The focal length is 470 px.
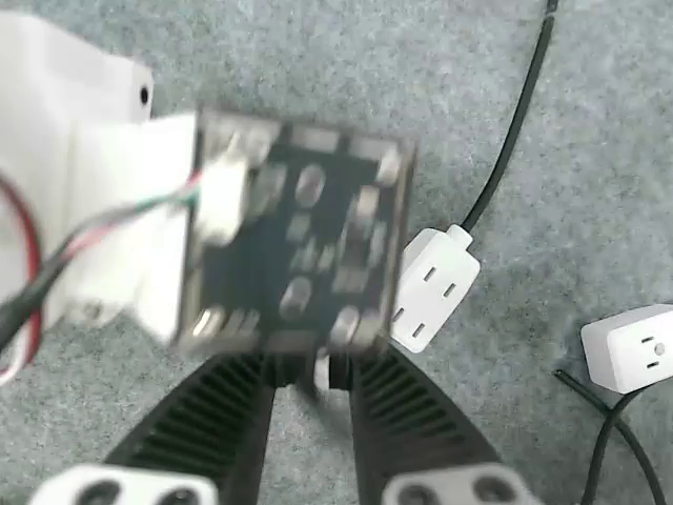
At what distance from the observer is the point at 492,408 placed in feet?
0.762

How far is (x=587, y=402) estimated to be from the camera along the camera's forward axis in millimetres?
237

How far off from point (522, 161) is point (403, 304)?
0.091m

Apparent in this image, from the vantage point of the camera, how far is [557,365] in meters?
0.234

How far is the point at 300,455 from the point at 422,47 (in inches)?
7.74

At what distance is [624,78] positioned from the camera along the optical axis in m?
0.227

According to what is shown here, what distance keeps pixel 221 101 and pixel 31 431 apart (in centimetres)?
16.9

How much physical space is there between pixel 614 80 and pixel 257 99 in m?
0.169

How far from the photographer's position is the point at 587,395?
234mm

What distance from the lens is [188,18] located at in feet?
0.671

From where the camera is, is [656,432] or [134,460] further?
[656,432]

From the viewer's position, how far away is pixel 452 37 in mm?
217

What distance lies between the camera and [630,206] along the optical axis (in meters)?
0.232

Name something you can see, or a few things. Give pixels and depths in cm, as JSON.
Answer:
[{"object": "double socket", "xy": [434, 289], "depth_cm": 20.2}]

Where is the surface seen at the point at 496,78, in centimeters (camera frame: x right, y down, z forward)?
(7.0, -8.1, 22.1)

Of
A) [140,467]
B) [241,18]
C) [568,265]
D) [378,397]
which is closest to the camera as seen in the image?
[140,467]

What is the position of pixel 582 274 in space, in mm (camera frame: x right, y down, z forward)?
(115, 10, 232)

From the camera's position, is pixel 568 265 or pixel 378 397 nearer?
pixel 378 397
